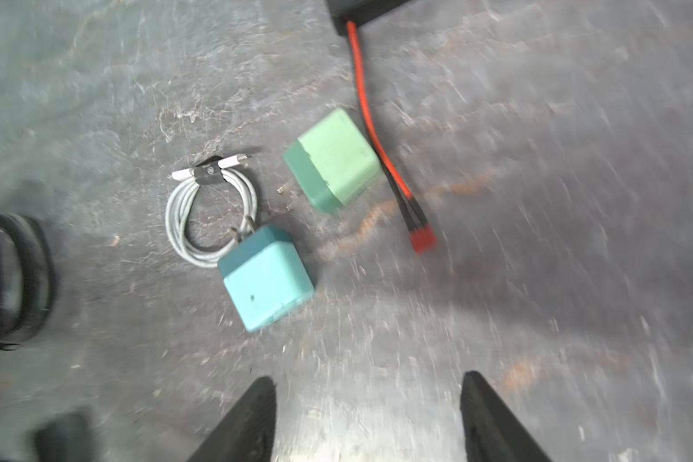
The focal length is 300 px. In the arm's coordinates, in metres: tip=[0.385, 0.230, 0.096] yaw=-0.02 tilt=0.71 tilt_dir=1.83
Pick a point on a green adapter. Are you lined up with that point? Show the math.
Green adapter: at (333, 163)
Going straight down, the gripper lands at: (398, 354)
Offset right in the picture ≈ -0.032 m
Offset up in the picture ≈ 0.100 m
Picture right, in the arm's axes = (cos(yaw), sin(yaw)) = (cos(-0.02), sin(-0.02)) = (1.000, -0.020)
Picture up, in the arm's axes = (-sin(yaw), cos(yaw)) = (0.020, 1.000)
Move = offset right * picture right + offset up * picture up = -0.032 * (1.000, -0.020) + 0.100 * (0.020, 1.000) = (-0.030, 0.101) m
Target = tip + move = (0.385, 0.230) + (-0.030, 0.101) = (0.355, 0.331) m
Length of the move = sqrt((-0.030)^2 + 0.101^2) = 0.105 m
Lined up (within 0.02 m)? 0.105 >= 0.02, so no
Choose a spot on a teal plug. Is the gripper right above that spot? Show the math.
Teal plug: at (268, 282)
Going straight down, the gripper lands at: (398, 354)
Offset right in the picture ≈ -0.071 m
Offset up in the picture ≈ 0.038 m
Picture right, in the arm's axes = (cos(yaw), sin(yaw)) = (cos(-0.02), sin(-0.02)) = (1.000, -0.020)
Picture up, in the arm's axes = (-sin(yaw), cos(yaw)) = (0.020, 1.000)
Move = offset right * picture right + offset up * picture up = -0.071 * (1.000, -0.020) + 0.038 * (0.020, 1.000) = (-0.070, 0.039) m
Target = tip + move = (0.385, 0.230) + (-0.070, 0.039) = (0.315, 0.269) m
Length of the move = sqrt((-0.070)^2 + 0.039^2) = 0.080 m
Lined up (within 0.02 m)? 0.080 >= 0.02, so no
